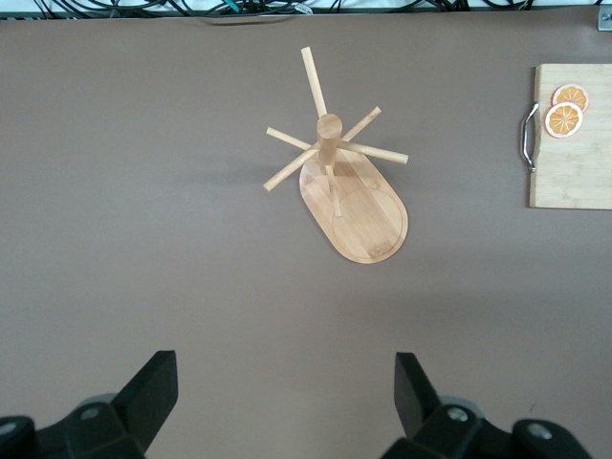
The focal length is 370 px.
[request] From the camera, how far is the surface at (342,327)? Tell me briefly.
[reply] About 65.0 centimetres from the camera.
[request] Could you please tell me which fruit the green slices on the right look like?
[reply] They're orange, like orange slices.
[request] how far the surface at (551,25) from the rack seen at (359,209)
Tell me briefly.
[reply] roughly 45.0 centimetres
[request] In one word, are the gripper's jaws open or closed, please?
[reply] Open
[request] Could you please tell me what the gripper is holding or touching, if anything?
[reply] The gripper isn't holding or touching anything.
[request] How far from the camera would you say the surface at (121,289) is? Tell me briefly.
[reply] It's 65.8 centimetres away.
[request] How far from the camera would you say the rack seen at (359,209) is? Tell me briefly.
[reply] It's about 63.3 centimetres away.
